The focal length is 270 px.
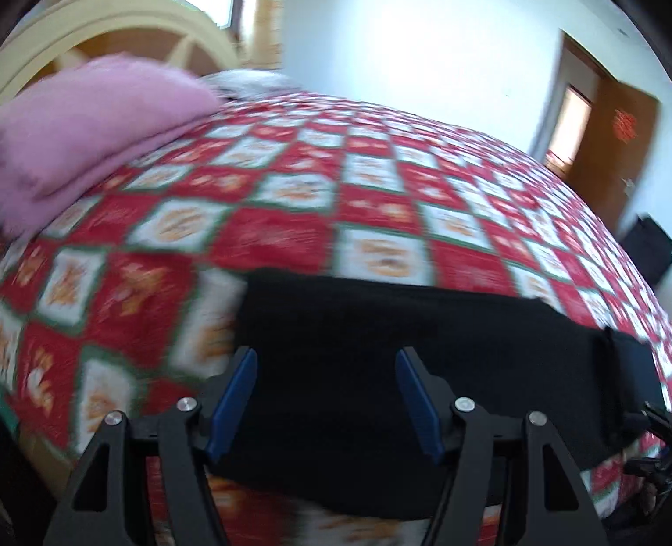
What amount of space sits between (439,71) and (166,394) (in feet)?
8.282

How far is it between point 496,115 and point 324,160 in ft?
7.882

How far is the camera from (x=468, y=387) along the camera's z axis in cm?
14.2

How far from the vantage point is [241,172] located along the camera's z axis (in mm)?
310

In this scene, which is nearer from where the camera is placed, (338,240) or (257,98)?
(338,240)

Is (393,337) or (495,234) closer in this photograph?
(393,337)

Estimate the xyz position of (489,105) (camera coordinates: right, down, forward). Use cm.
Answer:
(138.1, -150.0, 175.1)

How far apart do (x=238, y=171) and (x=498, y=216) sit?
1.303ft

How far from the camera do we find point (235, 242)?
21.4cm

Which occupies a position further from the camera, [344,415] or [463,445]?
[344,415]

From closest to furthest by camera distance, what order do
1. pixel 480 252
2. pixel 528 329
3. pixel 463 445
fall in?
pixel 463 445, pixel 528 329, pixel 480 252

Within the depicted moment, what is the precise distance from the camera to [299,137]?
0.466 meters

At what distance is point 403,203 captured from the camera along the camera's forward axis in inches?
12.51

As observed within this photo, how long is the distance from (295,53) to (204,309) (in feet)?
7.826

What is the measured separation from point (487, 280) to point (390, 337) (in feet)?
0.474

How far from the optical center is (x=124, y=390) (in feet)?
0.390

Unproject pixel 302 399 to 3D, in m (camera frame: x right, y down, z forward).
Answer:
(-0.017, 0.067, 0.130)

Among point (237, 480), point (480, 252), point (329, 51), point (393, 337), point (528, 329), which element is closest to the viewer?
point (237, 480)

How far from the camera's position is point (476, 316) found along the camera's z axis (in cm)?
17.4

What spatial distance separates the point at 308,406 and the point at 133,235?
0.706 feet

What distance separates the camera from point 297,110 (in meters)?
0.687

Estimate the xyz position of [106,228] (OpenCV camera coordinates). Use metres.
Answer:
(-0.234, -0.048, 0.198)

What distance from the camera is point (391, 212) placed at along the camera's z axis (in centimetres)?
29.2
